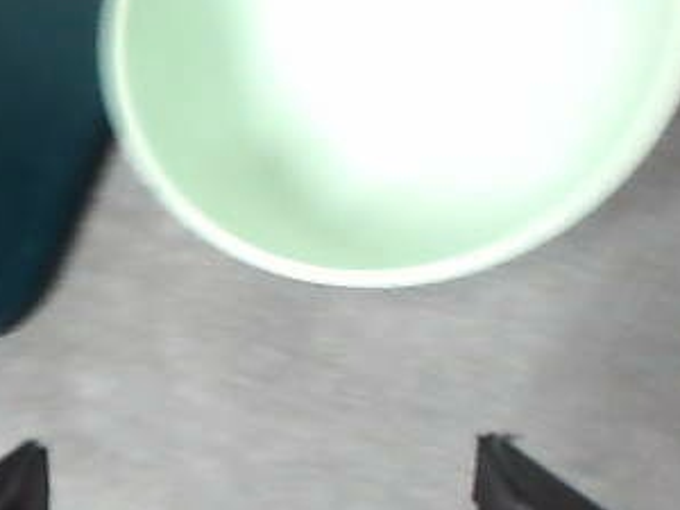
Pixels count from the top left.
How far from the camera would you say point (x=359, y=143) is?
About 29 cm.
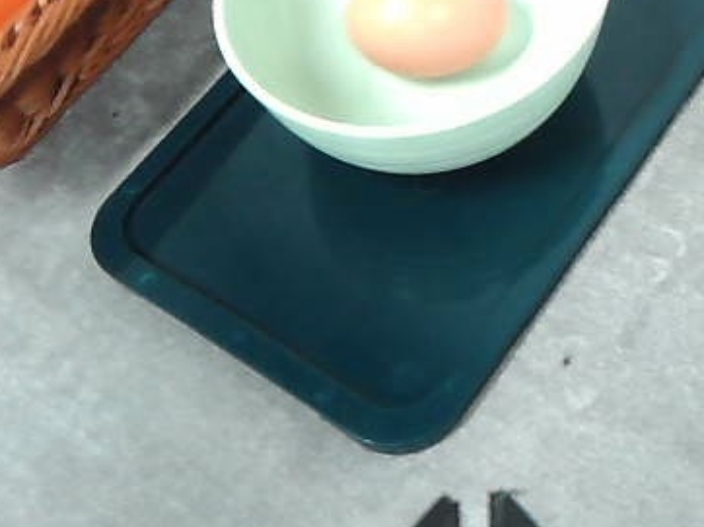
How far from the camera would you say point (x=457, y=98) is?
About 33 cm.
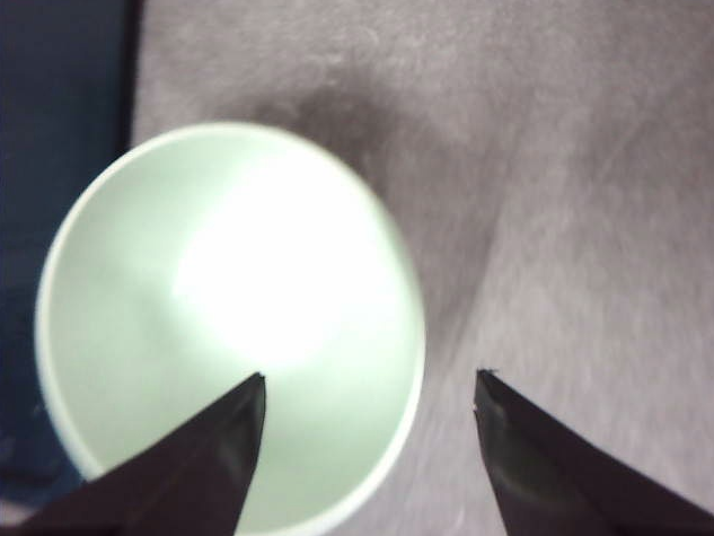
How far from the camera would you say point (x=519, y=451) is?
About 9 cm.
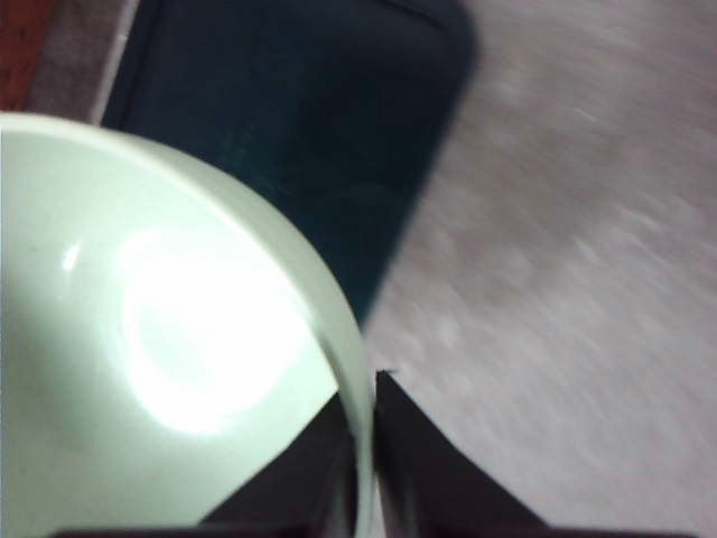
How far from the camera would you say point (x=276, y=178) is?
About 24 cm.
